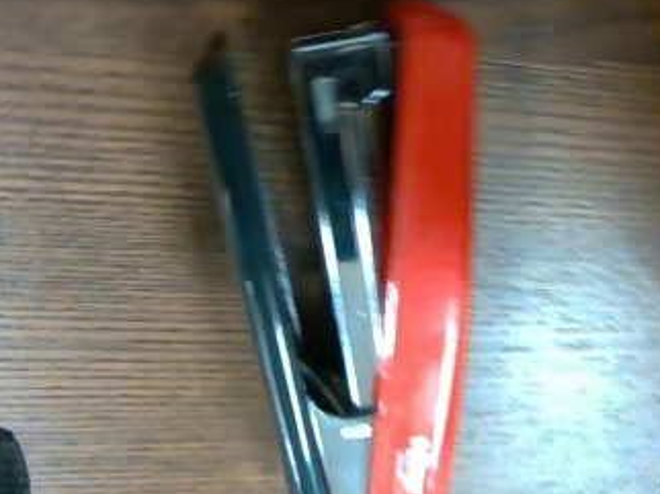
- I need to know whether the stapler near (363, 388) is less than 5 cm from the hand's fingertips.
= Yes.
